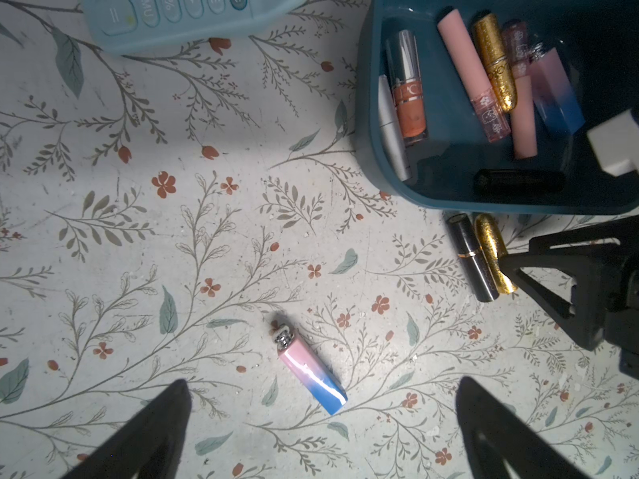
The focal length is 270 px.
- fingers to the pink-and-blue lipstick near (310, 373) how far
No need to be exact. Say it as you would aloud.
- Thirteen centimetres.
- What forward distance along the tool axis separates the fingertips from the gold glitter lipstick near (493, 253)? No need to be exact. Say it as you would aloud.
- Fourteen centimetres.
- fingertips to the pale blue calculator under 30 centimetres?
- Yes.
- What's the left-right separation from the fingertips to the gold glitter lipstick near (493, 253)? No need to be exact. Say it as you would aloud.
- Right: fifteen centimetres.
